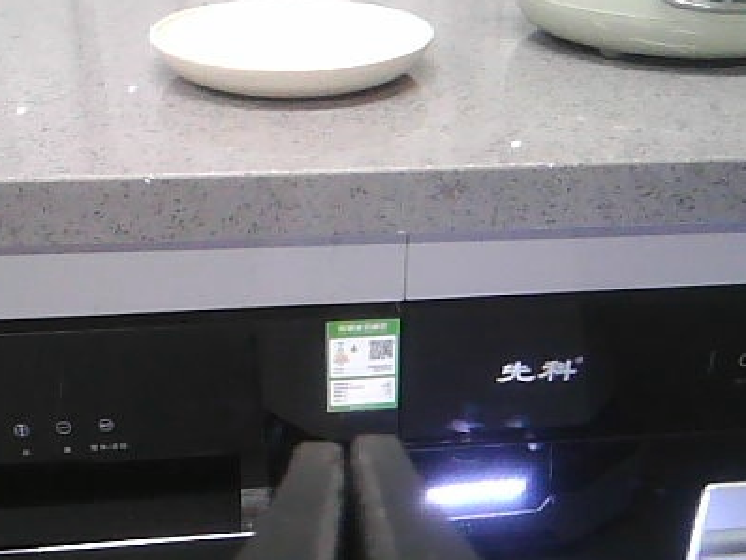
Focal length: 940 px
(1) Can you estimate how wide the sticker at (361, 346) actually is? Answer in a sentence.
Solution: Width-wise, the sticker at (361, 346) comes in at 1.7 inches.
(2) please estimate depth for the white plate at (271, 46)
Answer in a sentence.
Solution: Measured from the camera, the white plate at (271, 46) is 27.1 inches away.
(3) The sticker at (361, 346) is how far from the white plate at (271, 46)? Answer in a sentence.
Solution: The sticker at (361, 346) lies at a distance from the white plate at (271, 46) of about 10.1 inches.
(4) In this picture, how far from the camera is the sticker at (361, 346)? Answer in a sentence.
Solution: The sticker at (361, 346) has a depth from the camera of 21.9 inches.
